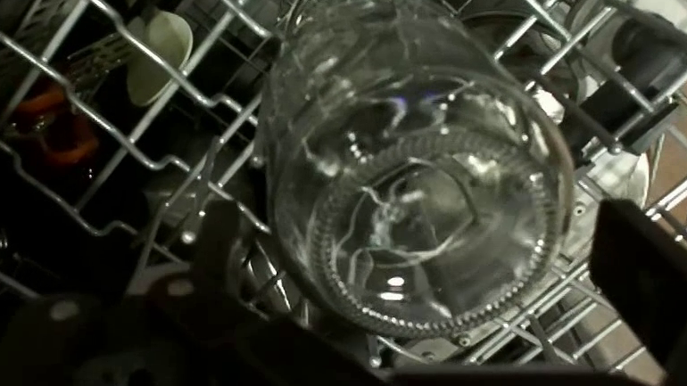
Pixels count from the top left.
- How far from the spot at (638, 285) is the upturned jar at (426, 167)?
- Approximately 51 mm
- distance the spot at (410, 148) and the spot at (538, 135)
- Approximately 29 mm
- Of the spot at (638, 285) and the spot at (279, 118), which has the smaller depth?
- The spot at (638, 285)
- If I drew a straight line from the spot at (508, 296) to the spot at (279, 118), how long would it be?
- Approximately 77 mm
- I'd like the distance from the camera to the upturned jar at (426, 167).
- Approximately 151 mm
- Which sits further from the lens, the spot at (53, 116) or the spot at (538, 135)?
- The spot at (53, 116)
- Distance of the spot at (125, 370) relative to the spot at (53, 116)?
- Approximately 418 mm
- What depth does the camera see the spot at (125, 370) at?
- Approximately 111 mm
